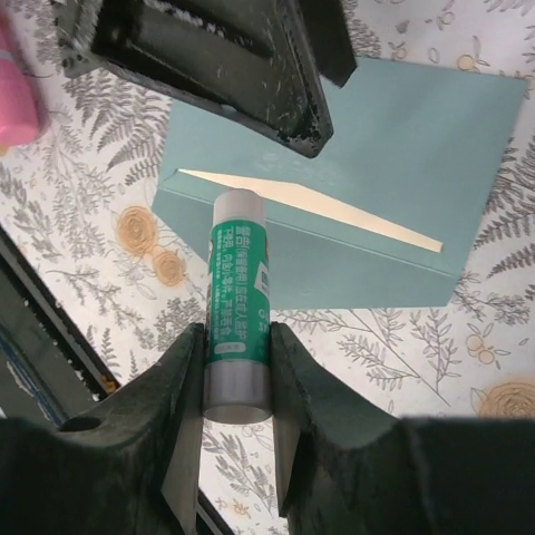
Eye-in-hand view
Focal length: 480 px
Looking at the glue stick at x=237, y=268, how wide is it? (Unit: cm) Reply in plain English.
The real-world width of the glue stick at x=237, y=268 is close to 2 centimeters.
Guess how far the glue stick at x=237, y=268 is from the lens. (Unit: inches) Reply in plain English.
The glue stick at x=237, y=268 appears at a camera distance of 6 inches.
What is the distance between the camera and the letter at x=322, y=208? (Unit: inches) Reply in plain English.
The distance from the camera to the letter at x=322, y=208 is 12 inches.
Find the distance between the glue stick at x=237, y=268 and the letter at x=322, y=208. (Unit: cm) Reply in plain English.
The straight-line distance between the glue stick at x=237, y=268 and the letter at x=322, y=208 is 18 centimeters.
